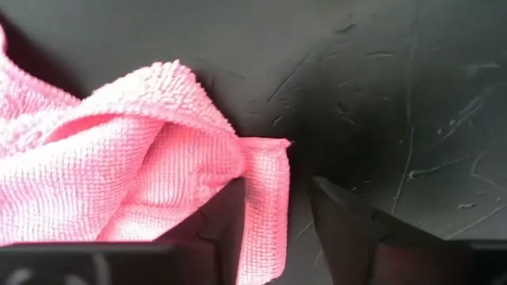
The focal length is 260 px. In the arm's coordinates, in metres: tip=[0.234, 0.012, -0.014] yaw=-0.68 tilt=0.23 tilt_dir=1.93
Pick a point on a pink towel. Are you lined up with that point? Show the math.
Pink towel: pixel (120, 157)
Spot straight below the gripper: (279, 189)
Offset right in the picture ≈ -0.062 m
Offset up in the picture ≈ 0.016 m
Picture right, in the arm's axes = (cos(yaw), sin(yaw)) = (cos(-0.68), sin(-0.68)) = (0.778, -0.629)
Picture up, in the arm's axes = (-sin(yaw), cos(yaw)) = (0.629, 0.778)
Move = offset right × picture right + offset up × picture up = -0.062 × (0.778, -0.629) + 0.016 × (0.629, 0.778) = (-0.038, 0.051) m
Target = tip + move = (0.234, 0.012) + (-0.038, 0.051) = (0.196, 0.063) m
Distance to move = √((-0.038)² + 0.051²) = 0.064 m
Lined up (within 0.02 m)? 0.064 ≥ 0.02, so no
